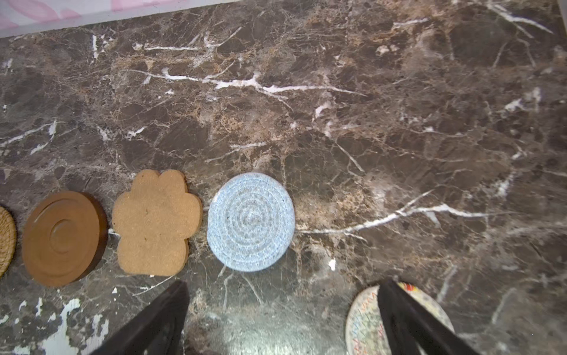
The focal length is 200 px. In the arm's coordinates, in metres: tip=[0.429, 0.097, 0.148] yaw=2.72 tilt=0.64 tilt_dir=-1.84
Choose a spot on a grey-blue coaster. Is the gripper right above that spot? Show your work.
Grey-blue coaster: at (251, 222)
Where the gripper would land: (293, 245)
Error right in the picture ≈ -0.048 m
Error up in the picture ≈ 0.024 m
Picture right, in the arm's axes = (cos(yaw), sin(yaw)) = (cos(2.72), sin(2.72)) = (-0.912, 0.409)
Picture up, in the arm's axes = (-sin(yaw), cos(yaw)) = (-0.409, -0.912)
Move = error right × picture right + error up × picture up = -0.048 × (-0.912, 0.409) + 0.024 × (-0.409, -0.912) = (0.034, -0.042) m
Goal = tip + move = (0.429, 0.097) + (0.034, -0.042) = (0.463, 0.055) m
Distance to move = √(0.034² + (-0.042)²) = 0.054 m
Lined up (within 0.02 m)? 0.054 ≥ 0.02, so no
